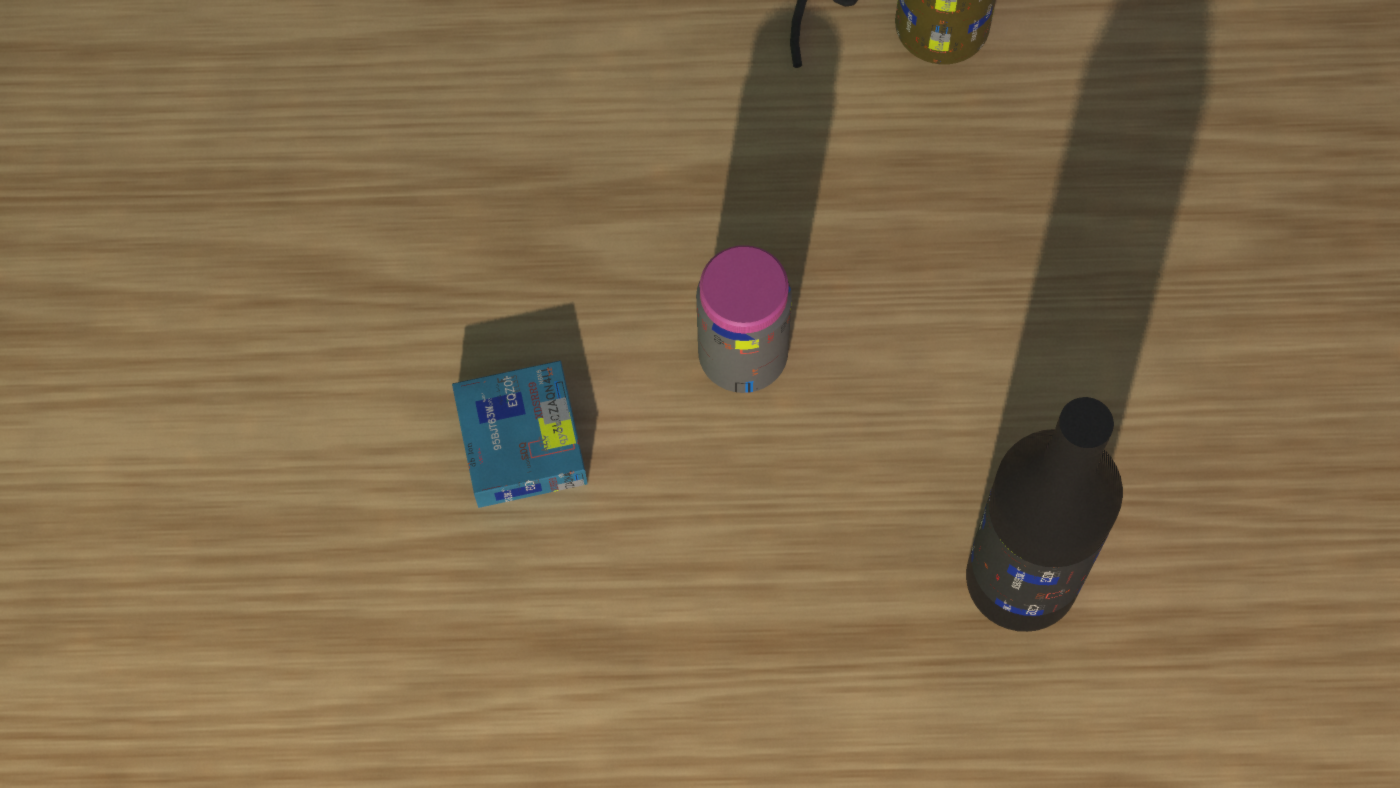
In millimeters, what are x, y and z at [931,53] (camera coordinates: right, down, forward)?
(167, -246, 1687)

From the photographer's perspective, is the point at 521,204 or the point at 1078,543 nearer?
the point at 1078,543

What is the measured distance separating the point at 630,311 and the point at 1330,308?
0.489m

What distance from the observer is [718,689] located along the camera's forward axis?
1543mm

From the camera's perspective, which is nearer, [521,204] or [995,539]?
[995,539]

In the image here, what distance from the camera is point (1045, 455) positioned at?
1338mm

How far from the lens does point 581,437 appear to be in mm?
1607

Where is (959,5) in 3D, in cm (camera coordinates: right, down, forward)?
(18.0, -26.9, 162.1)

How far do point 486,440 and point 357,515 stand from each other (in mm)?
104

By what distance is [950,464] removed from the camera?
1597mm

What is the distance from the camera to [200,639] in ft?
5.116

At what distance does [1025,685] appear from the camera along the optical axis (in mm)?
1541

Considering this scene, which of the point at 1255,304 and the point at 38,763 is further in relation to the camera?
the point at 1255,304

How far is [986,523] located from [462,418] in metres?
0.369

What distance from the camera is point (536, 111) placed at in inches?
66.79

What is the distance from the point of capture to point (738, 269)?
59.77 inches

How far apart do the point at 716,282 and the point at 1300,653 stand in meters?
0.458
